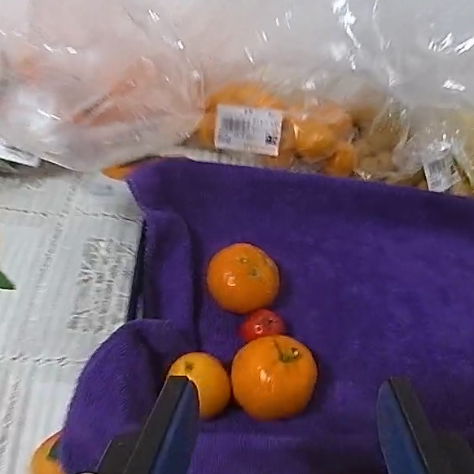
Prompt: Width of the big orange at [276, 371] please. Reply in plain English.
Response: Probably around 4.2 cm.

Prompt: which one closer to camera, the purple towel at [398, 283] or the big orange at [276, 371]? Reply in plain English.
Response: The big orange sits closer.

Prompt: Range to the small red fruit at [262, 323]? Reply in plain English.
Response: 27.6 cm.

